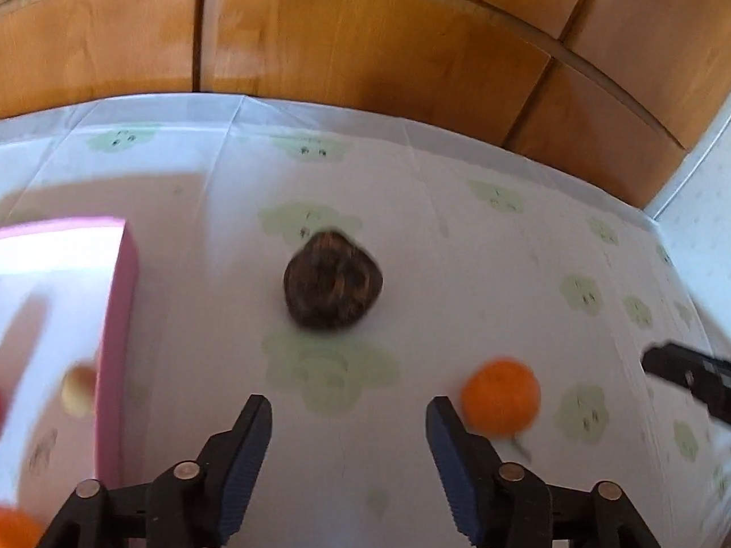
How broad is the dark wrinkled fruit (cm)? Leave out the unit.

4.6

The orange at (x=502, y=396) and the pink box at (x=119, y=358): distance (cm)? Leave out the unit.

17.9

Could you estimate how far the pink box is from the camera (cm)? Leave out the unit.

13.4

